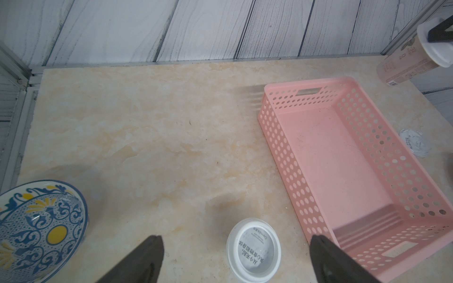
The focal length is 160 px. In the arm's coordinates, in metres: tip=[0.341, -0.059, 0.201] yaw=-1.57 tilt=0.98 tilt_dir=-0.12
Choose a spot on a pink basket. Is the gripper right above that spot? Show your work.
Pink basket: pixel (365, 196)
Where the gripper would land: (211, 240)
Offset right in the image ≈ 0.324 m
Offset up in the image ≈ 0.078 m
Image right, in the arm's axes = (cos(yaw), sin(yaw)) = (cos(-1.57), sin(-1.57)) = (0.001, -1.000)
Image up, in the arm's axes = (-sin(yaw), cos(yaw)) = (1.000, 0.001)
Move = offset right × image right + offset up × image up = 0.324 × (0.001, -1.000) + 0.078 × (1.000, 0.001) = (0.078, -0.324) m
New position = tip + move = (0.341, -0.059) + (0.078, -0.324) = (0.419, -0.383) m
Length of the move = √(0.078² + (-0.324)²) = 0.333 m
Lined up (within 0.02 m)? 0.333 ≥ 0.02, so no
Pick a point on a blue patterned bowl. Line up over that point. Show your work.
Blue patterned bowl: pixel (43, 207)
Where the gripper would land: (211, 240)
Offset right in the image ≈ -0.240 m
Offset up in the image ≈ 0.038 m
Image right, in the arm's axes = (cos(yaw), sin(yaw)) = (cos(-1.57), sin(-1.57)) = (0.001, -1.000)
Image up, in the arm's axes = (-sin(yaw), cos(yaw)) = (1.000, 0.001)
Move = offset right × image right + offset up × image up = -0.240 × (0.001, -1.000) + 0.038 × (1.000, 0.001) = (0.038, 0.240) m
New position = tip + move = (0.341, -0.059) + (0.038, 0.240) = (0.379, 0.181) m
Length of the move = √(0.038² + 0.240²) = 0.243 m
Lined up before the move (within 0.02 m)? 0.243 ≥ 0.02, so no
